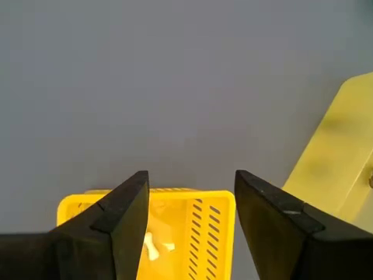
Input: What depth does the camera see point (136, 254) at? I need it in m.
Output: 0.080 m.
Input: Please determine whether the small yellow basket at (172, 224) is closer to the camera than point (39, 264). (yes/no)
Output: No.
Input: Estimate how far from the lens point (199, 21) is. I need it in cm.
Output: 21.1 cm.
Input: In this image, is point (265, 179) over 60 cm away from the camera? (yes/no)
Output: No.
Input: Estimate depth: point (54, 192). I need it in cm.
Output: 19.0 cm.
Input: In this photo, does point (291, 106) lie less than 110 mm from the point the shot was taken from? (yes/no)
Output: No.
